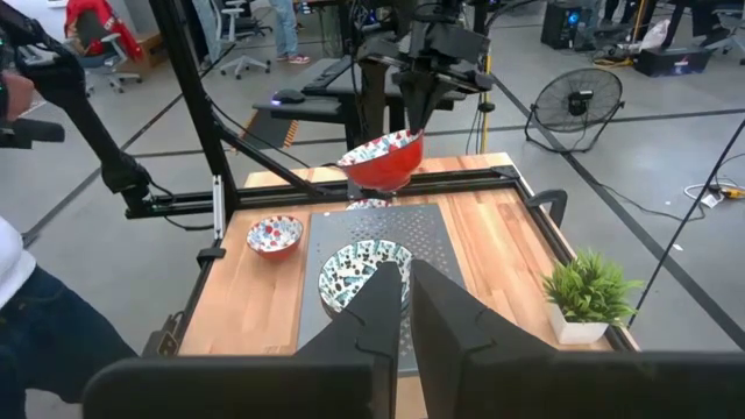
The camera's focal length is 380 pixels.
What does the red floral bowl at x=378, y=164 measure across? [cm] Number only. 10.7
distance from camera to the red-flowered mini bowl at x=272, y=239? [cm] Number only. 83.5
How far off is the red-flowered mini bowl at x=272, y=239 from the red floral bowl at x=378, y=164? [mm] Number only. 415
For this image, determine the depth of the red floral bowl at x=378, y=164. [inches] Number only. 20.1
